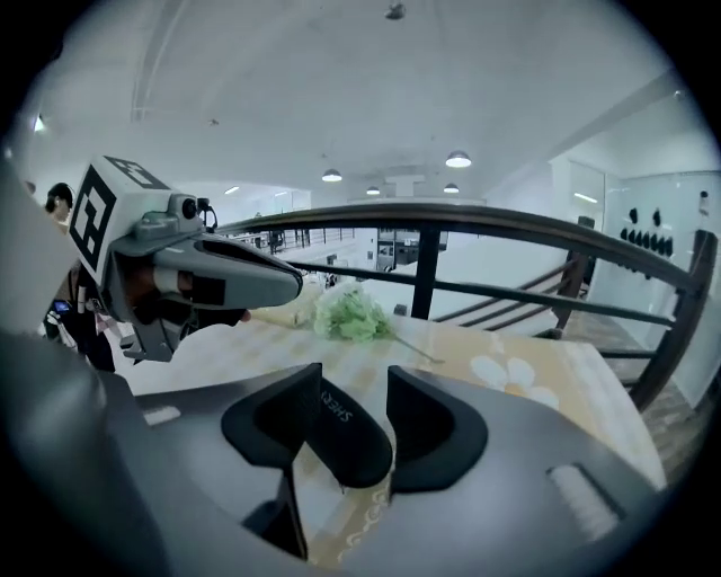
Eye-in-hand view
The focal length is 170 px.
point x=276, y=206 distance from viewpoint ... 18.1 feet
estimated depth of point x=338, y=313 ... 1.1 feet
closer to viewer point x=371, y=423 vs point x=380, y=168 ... point x=371, y=423
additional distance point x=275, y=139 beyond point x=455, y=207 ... 8.0 feet
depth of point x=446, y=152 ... 11.3 feet
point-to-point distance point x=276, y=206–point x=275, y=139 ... 9.7 feet
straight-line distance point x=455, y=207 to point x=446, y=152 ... 15.9 feet
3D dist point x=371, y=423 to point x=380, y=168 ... 19.1 feet
